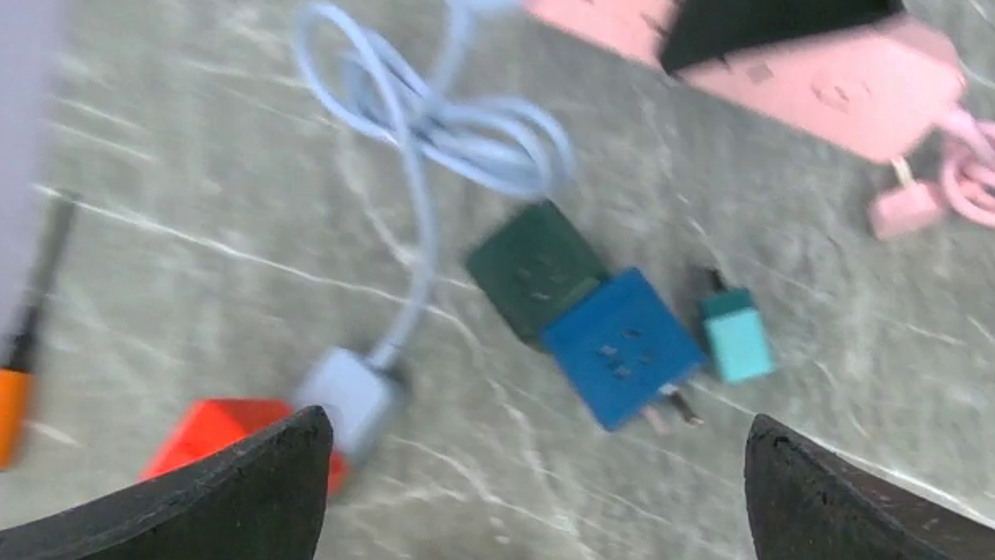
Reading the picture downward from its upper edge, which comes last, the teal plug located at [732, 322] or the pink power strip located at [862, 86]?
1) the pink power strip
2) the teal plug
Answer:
2
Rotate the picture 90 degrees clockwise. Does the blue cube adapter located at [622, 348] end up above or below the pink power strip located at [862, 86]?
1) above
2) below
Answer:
1
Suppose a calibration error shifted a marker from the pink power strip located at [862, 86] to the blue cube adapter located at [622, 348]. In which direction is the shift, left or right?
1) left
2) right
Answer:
1
